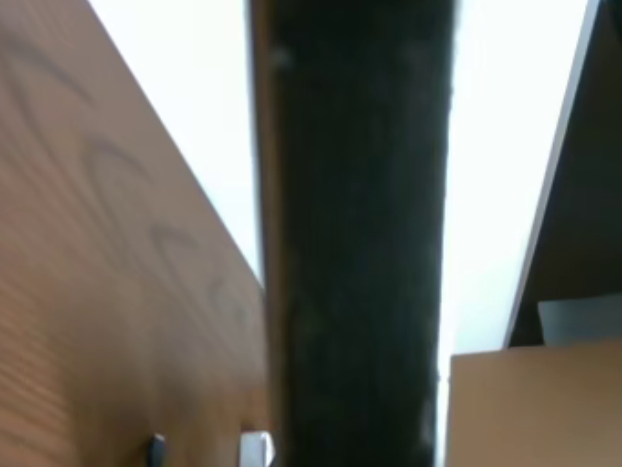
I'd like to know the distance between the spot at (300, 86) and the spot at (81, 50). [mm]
409 mm
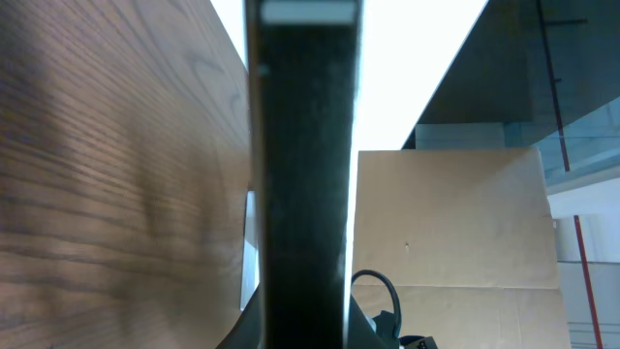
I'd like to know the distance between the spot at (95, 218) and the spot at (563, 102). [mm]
3194 mm
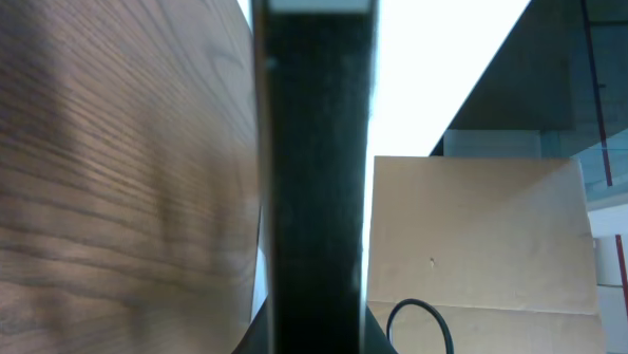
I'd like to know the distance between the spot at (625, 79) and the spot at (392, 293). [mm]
2970 mm
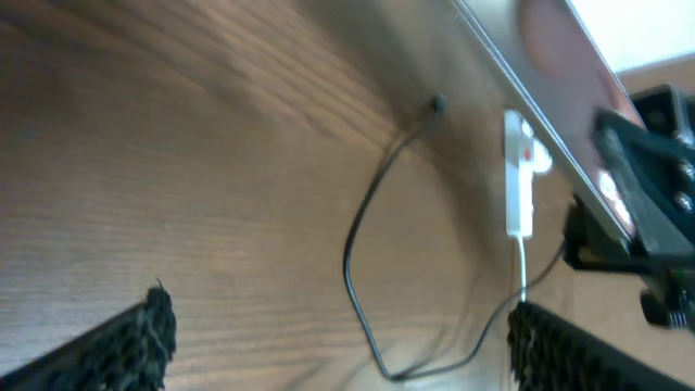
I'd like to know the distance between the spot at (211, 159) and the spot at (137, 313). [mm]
147 mm
